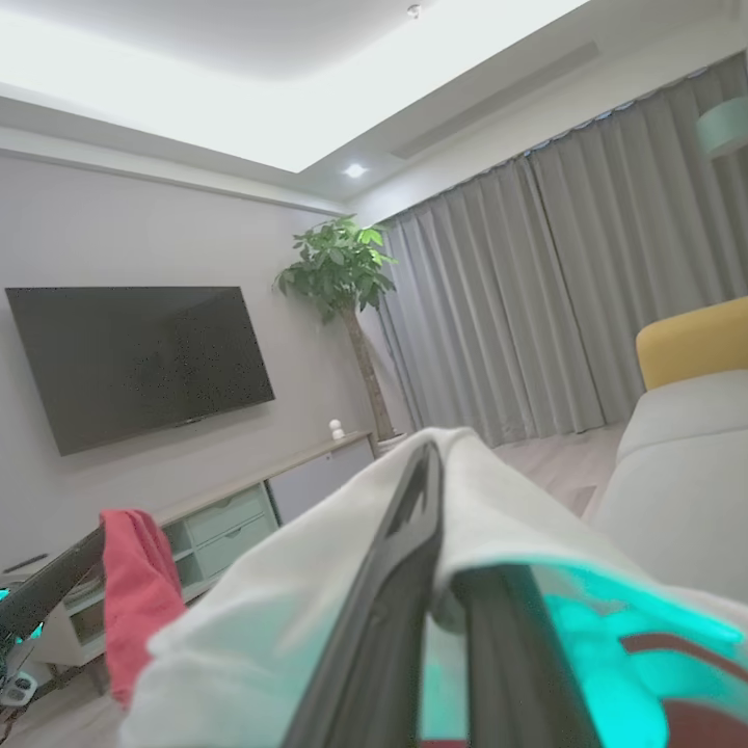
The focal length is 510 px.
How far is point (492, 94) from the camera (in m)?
3.390
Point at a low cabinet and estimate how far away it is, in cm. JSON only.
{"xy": [234, 519], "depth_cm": 242.0}
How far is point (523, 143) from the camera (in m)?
3.664
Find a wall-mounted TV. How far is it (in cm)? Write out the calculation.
Position in the image: (138, 358)
Edges: (31, 373), (250, 317)
Size in the image = √((250 - 31)² + (373 - 317)²) = 226 px
Real size ≈ 119.4 cm
Distance from the camera = focal length · real size / size in the image = 510 · 119.4 / 226 = 269.4 cm
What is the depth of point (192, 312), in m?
2.807
